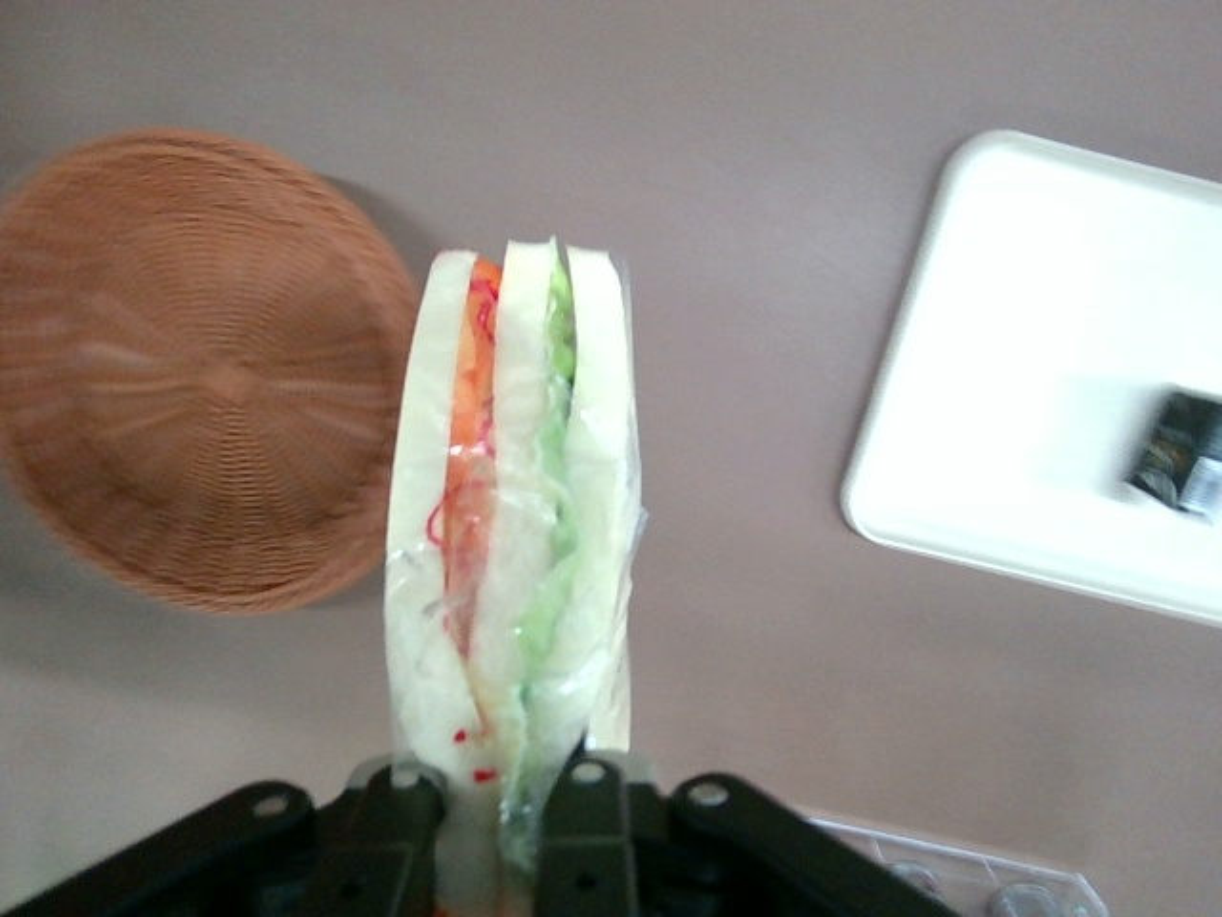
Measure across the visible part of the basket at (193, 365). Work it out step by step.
Real size ≈ 28.9 cm
Opposite edges: (159, 596), (227, 138)
Size in pixels = √((227 − 159)² + (596 − 138)²) = 463 px
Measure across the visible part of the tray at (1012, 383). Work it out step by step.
Real size ≈ 27.1 cm
Opposite edges: (1026, 578), (1126, 164)
Size in pixels = √((1126 − 1026)² + (578 − 164)²) = 426 px
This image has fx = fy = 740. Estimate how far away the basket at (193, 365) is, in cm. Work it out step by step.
Depth = focal length × real size / size in pixels = 740 × 28.9 / 463 = 46.2 cm
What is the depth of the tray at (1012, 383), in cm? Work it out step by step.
Depth = focal length × real size / size in pixels = 740 × 27.1 / 426 = 47.1 cm
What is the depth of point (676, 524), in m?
0.517
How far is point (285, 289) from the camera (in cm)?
46.4
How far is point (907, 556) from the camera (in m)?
0.517
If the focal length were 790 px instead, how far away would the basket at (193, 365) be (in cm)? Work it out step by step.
Depth = focal length × real size / size in pixels = 790 × 28.9 / 463 = 49.3 cm
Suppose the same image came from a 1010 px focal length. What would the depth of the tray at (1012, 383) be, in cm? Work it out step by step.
Depth = focal length × real size / size in pixels = 1010 × 27.1 / 426 = 64.3 cm
